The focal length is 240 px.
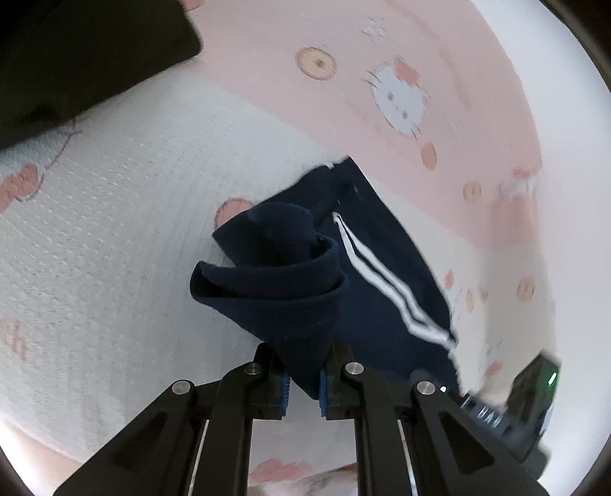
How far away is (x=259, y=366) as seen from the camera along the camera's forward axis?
80 millimetres

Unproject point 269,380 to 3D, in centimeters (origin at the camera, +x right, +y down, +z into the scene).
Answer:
(-1.2, 4.4, 7.5)

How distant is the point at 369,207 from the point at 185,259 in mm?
178

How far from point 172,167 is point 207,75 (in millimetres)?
139

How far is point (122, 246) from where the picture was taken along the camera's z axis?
11.8cm

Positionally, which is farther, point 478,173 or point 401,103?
point 478,173

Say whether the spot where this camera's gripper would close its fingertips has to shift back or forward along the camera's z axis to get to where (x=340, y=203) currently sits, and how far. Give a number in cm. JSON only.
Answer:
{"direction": "forward", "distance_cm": 8.9}

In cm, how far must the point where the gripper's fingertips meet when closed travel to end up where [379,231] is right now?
13.8

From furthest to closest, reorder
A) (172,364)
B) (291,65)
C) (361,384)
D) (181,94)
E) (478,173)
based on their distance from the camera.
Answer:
(478,173) → (291,65) → (181,94) → (172,364) → (361,384)

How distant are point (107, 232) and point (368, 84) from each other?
1.361 feet

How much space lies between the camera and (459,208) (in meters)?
0.533

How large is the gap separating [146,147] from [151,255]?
0.091 metres

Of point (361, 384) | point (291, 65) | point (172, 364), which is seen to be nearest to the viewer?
point (361, 384)

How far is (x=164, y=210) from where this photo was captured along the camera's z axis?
14.2cm

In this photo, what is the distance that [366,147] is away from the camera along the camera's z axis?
12.95 inches

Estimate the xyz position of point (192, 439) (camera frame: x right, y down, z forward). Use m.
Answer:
(-0.034, 0.056, 0.050)

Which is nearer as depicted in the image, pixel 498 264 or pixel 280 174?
pixel 280 174

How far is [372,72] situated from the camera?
0.296 metres

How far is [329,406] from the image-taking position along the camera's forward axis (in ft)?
0.217

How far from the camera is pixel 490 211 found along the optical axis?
53.9 cm

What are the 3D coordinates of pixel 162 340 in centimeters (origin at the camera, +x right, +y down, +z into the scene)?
(-8.8, 5.2, 12.0)

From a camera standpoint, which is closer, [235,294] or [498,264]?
[235,294]

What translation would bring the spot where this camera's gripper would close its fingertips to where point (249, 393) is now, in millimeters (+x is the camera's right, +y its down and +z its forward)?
(-18, 11, -62)

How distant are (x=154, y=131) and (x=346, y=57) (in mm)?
318

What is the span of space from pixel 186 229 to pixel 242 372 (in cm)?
11.4

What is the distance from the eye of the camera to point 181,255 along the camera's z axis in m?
0.144

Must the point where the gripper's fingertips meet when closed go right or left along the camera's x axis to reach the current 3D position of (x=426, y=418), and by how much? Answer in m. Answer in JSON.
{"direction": "right", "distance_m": 0.036}
